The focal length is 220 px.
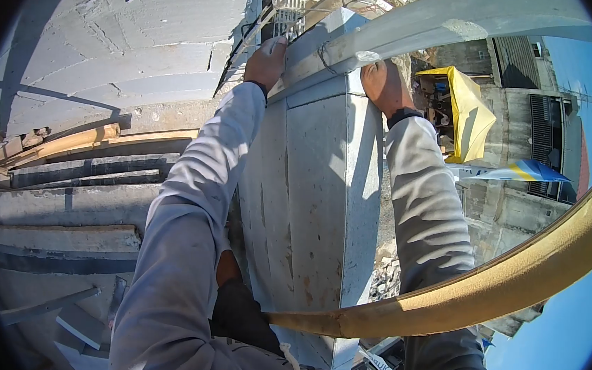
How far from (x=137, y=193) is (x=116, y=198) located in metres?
0.102

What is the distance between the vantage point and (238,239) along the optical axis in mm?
1085

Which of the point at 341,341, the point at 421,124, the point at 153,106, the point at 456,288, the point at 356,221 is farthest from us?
the point at 153,106

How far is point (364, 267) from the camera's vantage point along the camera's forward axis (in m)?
0.346

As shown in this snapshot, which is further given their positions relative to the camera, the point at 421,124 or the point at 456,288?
the point at 421,124

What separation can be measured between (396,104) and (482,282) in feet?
0.746

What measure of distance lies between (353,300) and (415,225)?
0.206m

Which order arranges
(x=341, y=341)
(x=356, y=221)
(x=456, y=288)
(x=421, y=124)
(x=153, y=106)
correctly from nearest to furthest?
(x=456, y=288)
(x=421, y=124)
(x=356, y=221)
(x=341, y=341)
(x=153, y=106)

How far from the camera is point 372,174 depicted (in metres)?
0.314

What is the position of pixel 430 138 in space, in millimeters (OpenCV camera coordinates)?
(165, -58, 226)

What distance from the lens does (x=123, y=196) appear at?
0.595 meters

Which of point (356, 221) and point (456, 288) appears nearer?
point (456, 288)

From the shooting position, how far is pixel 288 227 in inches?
19.83

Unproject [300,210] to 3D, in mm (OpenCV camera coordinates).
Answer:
(9, 52, 436)

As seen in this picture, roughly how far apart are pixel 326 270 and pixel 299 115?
0.292 meters

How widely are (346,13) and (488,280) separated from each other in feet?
1.196

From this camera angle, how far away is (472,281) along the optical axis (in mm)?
101

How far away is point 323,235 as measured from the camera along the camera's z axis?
367mm

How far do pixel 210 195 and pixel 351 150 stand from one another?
19.5 centimetres

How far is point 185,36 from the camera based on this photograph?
0.962 ft

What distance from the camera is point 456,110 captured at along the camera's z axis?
539.9cm

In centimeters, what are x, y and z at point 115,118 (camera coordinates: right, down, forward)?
(-85.3, -30.9, 71.2)

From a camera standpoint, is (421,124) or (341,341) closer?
(421,124)
